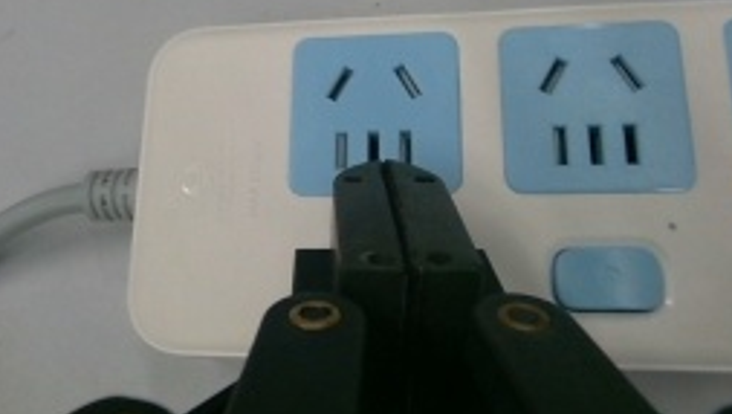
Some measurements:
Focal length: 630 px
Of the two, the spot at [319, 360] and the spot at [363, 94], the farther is the spot at [363, 94].
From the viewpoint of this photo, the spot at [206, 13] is 16.9 centimeters away.
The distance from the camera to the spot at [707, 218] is 11.8 centimeters.
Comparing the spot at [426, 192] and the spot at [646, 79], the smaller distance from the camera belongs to the spot at [426, 192].
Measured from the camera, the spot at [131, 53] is 16.9 centimeters away.
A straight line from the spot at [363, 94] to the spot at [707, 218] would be 6.7 centimeters long.
